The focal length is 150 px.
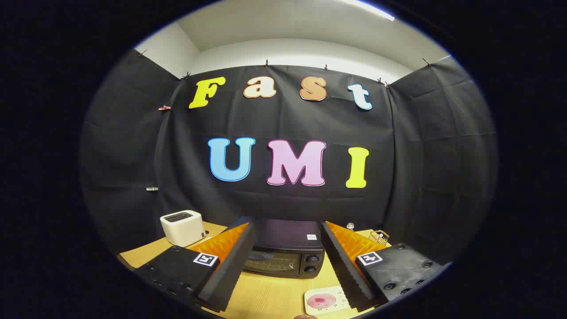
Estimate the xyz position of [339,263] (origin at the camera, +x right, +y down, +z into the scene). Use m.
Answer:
(0.035, 0.076, 0.071)

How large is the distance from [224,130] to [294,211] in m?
0.73

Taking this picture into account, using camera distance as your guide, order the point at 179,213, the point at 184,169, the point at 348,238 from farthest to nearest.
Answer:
the point at 184,169, the point at 179,213, the point at 348,238

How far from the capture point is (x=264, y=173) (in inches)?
33.79

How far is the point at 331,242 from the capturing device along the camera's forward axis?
10.1cm

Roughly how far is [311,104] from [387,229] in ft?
4.07

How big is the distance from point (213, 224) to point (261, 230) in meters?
0.52

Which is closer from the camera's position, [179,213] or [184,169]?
[179,213]

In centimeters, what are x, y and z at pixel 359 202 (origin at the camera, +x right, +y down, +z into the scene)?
(48.7, 29.2, 87.4)

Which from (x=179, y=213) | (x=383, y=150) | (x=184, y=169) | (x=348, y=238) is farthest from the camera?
(x=383, y=150)

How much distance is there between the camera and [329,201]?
0.86m

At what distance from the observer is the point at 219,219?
815 mm

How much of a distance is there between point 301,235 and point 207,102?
109.7cm

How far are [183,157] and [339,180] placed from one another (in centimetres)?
105.3

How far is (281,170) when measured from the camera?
2.837 ft

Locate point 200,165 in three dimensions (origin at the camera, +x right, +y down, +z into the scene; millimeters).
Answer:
(-569, 1, 831)

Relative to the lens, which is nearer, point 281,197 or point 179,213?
point 179,213

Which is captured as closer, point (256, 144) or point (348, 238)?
point (348, 238)

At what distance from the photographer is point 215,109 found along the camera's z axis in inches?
33.59

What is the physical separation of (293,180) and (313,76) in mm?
909

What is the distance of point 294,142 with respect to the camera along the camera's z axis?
0.88 m

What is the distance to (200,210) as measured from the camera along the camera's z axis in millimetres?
806

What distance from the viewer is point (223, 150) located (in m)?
0.85
